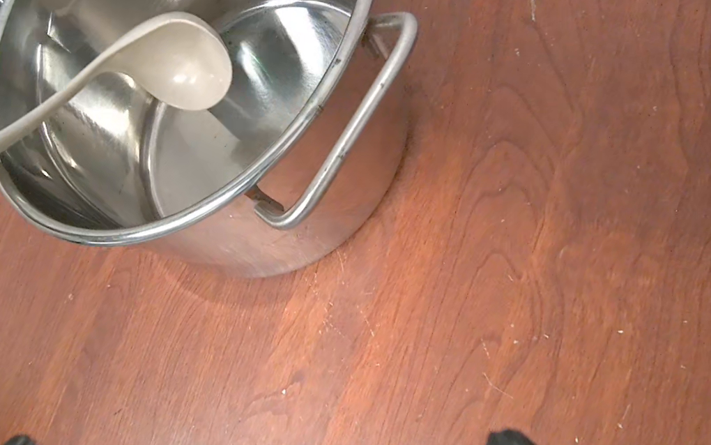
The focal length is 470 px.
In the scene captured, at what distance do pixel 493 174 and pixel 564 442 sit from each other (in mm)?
158

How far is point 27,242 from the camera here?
43.7 centimetres

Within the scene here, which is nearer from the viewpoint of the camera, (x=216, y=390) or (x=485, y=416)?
(x=485, y=416)

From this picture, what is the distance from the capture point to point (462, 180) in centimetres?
35.5

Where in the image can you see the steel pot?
(288,242)

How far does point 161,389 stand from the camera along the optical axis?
1.205ft

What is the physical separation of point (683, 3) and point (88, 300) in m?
0.507

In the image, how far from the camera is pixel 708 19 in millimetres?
347

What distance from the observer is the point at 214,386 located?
1.176ft

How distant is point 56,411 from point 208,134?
0.877 ft

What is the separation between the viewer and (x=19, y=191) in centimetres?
26.4

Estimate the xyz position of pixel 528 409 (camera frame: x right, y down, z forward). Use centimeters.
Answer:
(9.9, 10.3, 31.4)

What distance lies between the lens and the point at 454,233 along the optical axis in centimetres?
34.8

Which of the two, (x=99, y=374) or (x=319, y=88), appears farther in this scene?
(x=99, y=374)

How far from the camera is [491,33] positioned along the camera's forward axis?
1.240ft

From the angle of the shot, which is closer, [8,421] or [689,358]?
[689,358]

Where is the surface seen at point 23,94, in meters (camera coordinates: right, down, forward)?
(-0.251, -0.090, 0.311)
